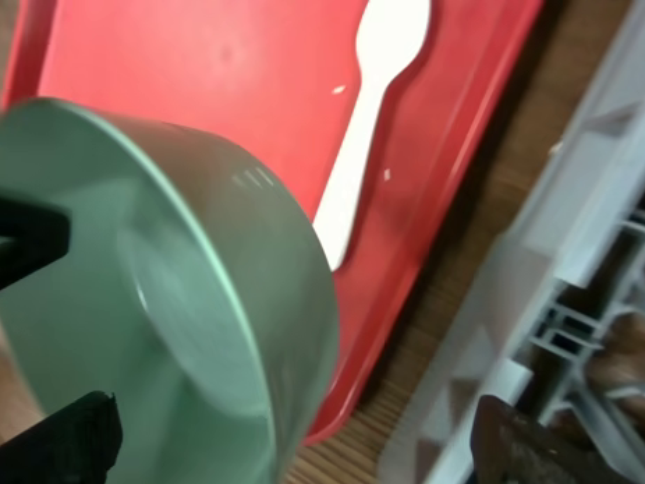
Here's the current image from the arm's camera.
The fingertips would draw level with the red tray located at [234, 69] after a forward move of 21.3 cm.
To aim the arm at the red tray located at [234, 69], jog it 3.4 cm to the left and 5.8 cm up.
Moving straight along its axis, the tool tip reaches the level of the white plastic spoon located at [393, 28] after 17.8 cm.
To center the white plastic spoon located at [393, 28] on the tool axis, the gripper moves 5.0 cm to the right and 7.8 cm up.
